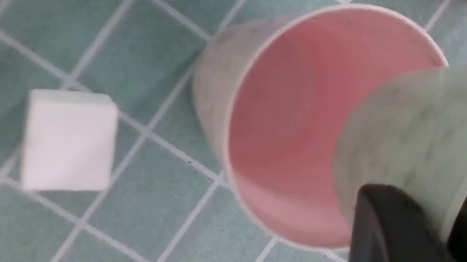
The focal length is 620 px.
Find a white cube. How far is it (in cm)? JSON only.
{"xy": [70, 136], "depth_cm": 23.7}
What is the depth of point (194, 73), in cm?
26.8
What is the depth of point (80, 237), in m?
0.27
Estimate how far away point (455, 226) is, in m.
0.10
